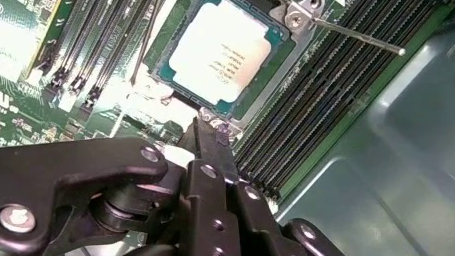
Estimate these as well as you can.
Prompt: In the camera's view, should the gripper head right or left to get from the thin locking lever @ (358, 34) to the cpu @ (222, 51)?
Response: left

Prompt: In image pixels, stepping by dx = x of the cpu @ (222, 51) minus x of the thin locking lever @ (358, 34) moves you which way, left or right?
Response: left

